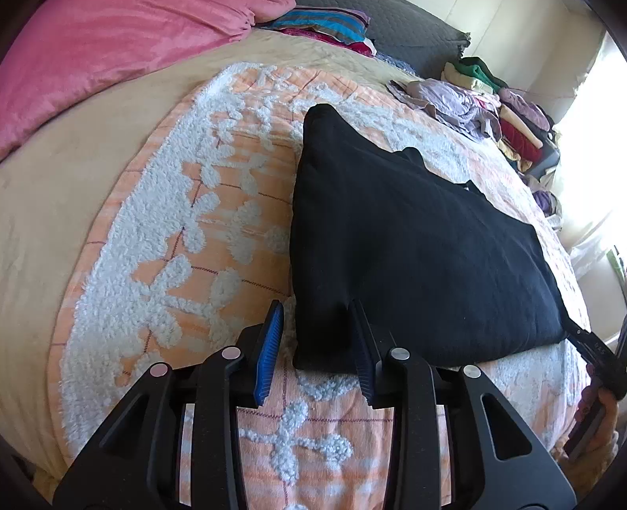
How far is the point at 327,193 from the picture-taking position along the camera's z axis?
0.152m

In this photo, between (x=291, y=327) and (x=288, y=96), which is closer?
(x=291, y=327)

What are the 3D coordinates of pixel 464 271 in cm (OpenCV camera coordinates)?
(11.9, 1.4, 16.5)

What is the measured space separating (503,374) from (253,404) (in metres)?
0.222

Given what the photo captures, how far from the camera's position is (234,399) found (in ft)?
0.203

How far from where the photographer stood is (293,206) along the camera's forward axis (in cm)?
14.5

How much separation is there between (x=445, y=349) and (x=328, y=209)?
4.57 inches

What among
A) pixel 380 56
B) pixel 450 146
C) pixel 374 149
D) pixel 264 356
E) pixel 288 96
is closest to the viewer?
pixel 264 356

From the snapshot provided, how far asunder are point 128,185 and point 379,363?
21.0 cm

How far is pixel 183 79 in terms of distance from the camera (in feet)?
0.991

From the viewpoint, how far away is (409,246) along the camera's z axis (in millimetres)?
157

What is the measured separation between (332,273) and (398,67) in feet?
5.819

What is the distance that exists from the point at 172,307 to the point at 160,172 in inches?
4.69

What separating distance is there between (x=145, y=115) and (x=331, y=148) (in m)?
0.243

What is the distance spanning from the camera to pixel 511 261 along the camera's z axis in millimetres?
209

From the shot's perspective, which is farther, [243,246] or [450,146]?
[450,146]

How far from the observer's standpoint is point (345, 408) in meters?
0.115

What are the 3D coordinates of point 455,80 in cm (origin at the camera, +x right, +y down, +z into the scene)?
(104.0, -126.1, 120.3)

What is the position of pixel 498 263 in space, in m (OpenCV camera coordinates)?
(0.188, 0.010, 0.195)

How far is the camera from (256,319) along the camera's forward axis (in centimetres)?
13.2

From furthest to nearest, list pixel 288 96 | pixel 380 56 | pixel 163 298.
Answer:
pixel 380 56 > pixel 288 96 > pixel 163 298

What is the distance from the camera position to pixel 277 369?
119 mm

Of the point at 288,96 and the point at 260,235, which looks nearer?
the point at 260,235
